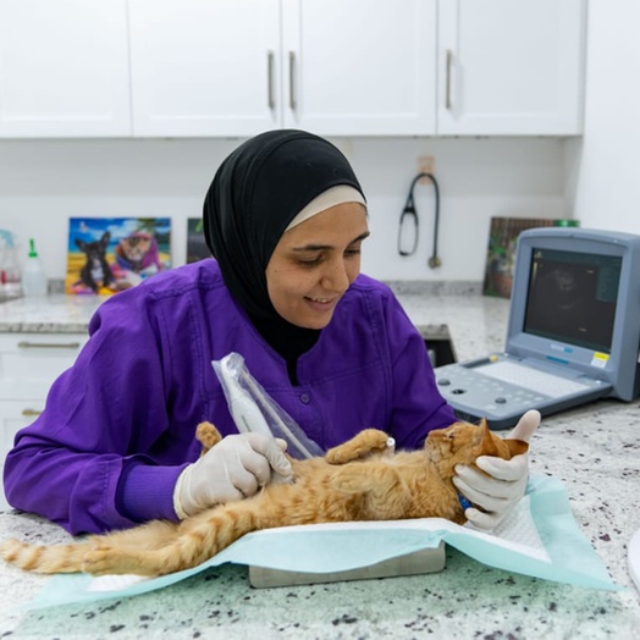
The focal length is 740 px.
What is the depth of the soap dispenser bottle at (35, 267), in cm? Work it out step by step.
Edge pixels: (33, 238), (33, 297)
Actual span ≈ 24.3 cm
Apparent span = 297 - 238 = 59 px
Depth = focal length · actual span / apparent span = 740 · 24.3 / 59 = 304.8 cm
